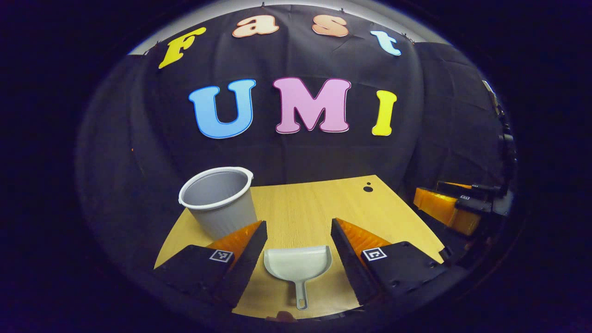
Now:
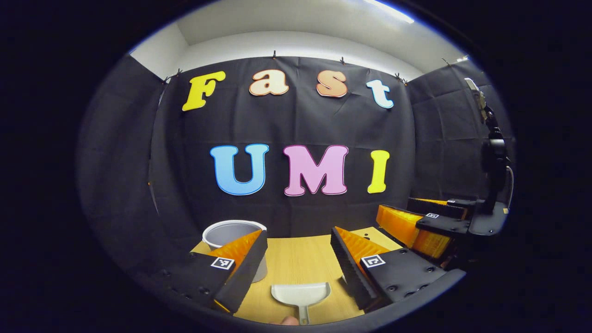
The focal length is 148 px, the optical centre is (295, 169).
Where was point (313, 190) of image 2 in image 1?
[310, 127]
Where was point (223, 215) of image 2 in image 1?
[207, 163]
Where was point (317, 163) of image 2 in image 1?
[314, 96]
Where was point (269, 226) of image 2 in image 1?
[260, 171]
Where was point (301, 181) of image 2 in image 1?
[296, 116]
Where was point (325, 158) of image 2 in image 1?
[324, 92]
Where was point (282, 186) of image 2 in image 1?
[273, 122]
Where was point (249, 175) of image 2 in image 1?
[234, 113]
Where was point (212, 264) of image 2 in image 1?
on the gripper
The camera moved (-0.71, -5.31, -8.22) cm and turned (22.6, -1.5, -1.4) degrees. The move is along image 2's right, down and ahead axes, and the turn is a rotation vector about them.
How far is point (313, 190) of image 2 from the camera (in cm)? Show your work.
In image 1: (310, 127)
Lens distortion: too large to triangulate
Depth ≈ 58.2 cm
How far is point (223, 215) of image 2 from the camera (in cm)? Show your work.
In image 1: (207, 163)
Lens distortion: too large to triangulate
Depth ≈ 56.1 cm
